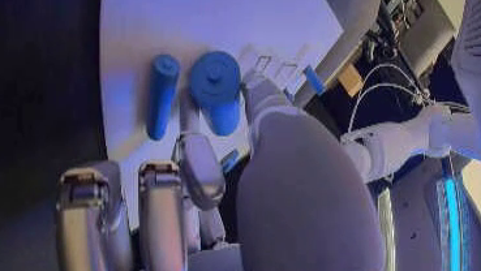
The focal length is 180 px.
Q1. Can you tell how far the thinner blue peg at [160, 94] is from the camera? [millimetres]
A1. Approx. 89 mm.

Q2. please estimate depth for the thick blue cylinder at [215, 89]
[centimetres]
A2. Approx. 11.9 cm.

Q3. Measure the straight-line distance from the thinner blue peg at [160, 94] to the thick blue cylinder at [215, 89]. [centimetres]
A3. Approx. 4.2 cm.

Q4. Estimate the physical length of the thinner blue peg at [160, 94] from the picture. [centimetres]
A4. Approx. 4.7 cm.

